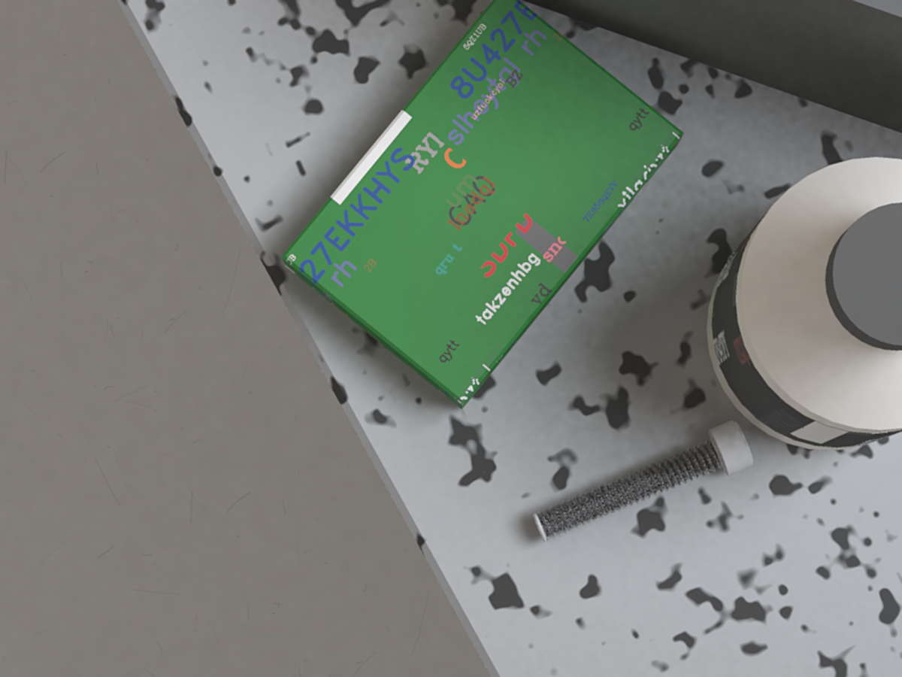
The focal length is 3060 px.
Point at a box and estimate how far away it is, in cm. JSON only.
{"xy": [482, 198], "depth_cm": 74.7}
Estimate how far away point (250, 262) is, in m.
1.516
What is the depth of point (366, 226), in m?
0.746
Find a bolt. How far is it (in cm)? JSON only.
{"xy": [685, 466], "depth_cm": 75.4}
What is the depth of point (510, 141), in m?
0.748
